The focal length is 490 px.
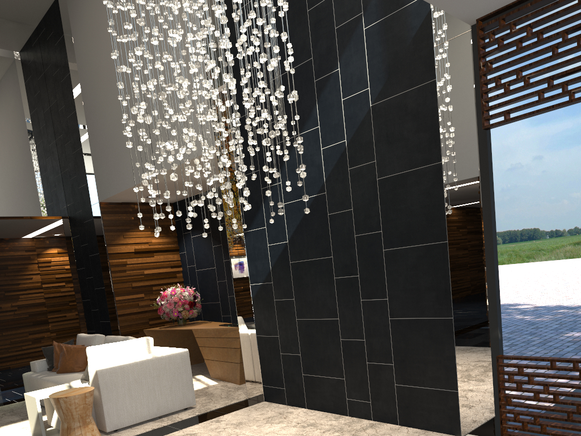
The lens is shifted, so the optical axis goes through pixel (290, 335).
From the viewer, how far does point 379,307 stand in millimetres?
4075

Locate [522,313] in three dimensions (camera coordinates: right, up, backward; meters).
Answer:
(1.54, 0.15, -3.23)

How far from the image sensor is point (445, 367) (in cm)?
372

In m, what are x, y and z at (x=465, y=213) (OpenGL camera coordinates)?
(1.22, 0.85, -3.40)

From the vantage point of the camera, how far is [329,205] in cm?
428

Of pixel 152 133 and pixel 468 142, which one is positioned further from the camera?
pixel 152 133

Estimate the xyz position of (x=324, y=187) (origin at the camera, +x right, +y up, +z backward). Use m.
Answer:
(0.30, 1.30, -4.29)

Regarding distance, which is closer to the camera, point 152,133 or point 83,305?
point 152,133

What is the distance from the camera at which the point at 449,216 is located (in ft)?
11.5

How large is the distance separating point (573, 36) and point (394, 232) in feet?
5.29

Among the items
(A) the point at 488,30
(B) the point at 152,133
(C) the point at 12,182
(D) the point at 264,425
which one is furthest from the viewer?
(C) the point at 12,182

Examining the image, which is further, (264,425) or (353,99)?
(264,425)

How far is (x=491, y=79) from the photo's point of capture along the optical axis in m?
3.03

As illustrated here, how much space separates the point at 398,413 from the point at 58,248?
9.90 m

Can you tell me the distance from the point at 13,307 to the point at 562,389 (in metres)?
10.9

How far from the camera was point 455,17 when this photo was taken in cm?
297

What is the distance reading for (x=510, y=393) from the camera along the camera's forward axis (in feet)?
11.1

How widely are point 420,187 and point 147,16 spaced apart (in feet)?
14.4

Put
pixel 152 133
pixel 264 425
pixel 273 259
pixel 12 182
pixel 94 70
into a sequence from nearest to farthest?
pixel 264 425 → pixel 273 259 → pixel 152 133 → pixel 94 70 → pixel 12 182

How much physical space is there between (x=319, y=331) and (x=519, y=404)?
1.92 metres

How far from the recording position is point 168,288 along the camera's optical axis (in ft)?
27.8

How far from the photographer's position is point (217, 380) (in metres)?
6.88

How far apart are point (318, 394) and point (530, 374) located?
6.88 ft
